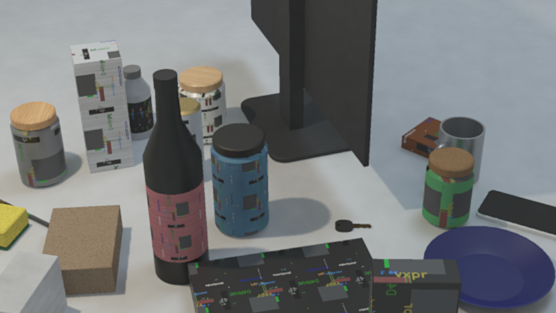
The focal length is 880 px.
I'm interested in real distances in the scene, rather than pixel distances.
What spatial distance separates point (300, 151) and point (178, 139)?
1.318 ft

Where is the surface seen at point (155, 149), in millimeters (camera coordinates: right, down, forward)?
(-153, -9, 1090)

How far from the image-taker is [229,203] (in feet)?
4.072

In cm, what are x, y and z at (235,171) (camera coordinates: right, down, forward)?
(-5.8, 2.1, 121.0)

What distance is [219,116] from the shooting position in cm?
147.5

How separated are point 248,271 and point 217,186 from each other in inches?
5.78

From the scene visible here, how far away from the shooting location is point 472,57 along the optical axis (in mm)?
1761

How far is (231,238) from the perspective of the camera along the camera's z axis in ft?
4.184

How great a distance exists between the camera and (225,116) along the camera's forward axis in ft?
4.894

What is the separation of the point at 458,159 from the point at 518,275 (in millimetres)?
183

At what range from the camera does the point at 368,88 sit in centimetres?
120.4

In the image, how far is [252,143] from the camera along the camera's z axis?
3.964ft

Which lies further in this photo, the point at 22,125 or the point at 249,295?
the point at 22,125

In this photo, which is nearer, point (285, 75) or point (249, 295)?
point (249, 295)

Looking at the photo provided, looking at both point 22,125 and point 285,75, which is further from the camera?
point 285,75

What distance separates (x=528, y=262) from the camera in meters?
1.205

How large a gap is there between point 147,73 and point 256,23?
0.773 feet
